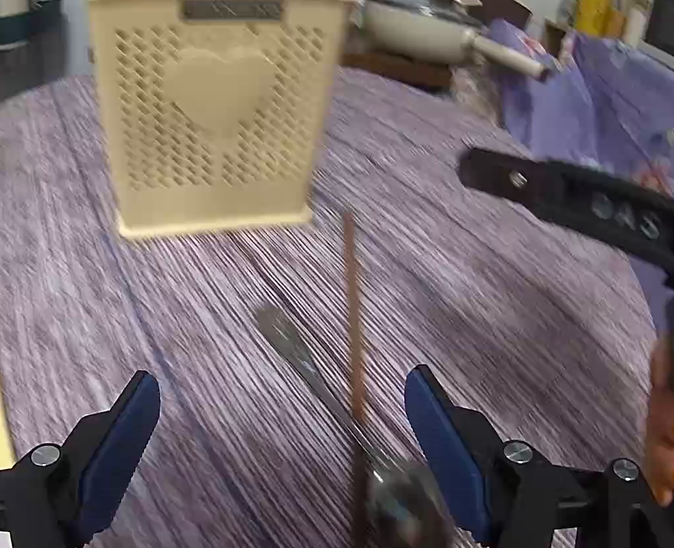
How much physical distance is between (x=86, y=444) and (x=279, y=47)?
0.197 metres

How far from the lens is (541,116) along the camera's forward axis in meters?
0.764

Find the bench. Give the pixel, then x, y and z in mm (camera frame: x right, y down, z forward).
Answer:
(161, 325), at (-90, 27, 196)

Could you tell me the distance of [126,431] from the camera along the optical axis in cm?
8.1

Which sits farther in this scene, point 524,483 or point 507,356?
point 507,356

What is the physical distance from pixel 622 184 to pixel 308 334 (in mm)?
163

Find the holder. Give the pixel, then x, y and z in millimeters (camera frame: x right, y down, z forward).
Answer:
[218, 105], at (-62, -91, 199)

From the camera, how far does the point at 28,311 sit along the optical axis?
0.178 m

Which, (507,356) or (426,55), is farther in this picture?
(426,55)

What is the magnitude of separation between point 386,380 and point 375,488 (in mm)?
57

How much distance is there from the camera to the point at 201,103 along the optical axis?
0.194 m

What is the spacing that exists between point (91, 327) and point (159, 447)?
0.257 feet

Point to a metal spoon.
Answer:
(409, 519)

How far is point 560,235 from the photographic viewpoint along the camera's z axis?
1.134 ft

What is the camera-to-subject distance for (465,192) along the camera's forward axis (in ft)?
1.191

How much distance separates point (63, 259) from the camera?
211 mm

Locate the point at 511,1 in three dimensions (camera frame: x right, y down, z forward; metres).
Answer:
(0.502, -0.720, 0.846)

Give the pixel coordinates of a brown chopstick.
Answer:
(357, 403)

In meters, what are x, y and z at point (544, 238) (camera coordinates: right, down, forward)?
(0.190, -0.031, 0.335)

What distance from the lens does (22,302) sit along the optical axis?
0.181 m

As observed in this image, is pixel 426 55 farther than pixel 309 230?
Yes
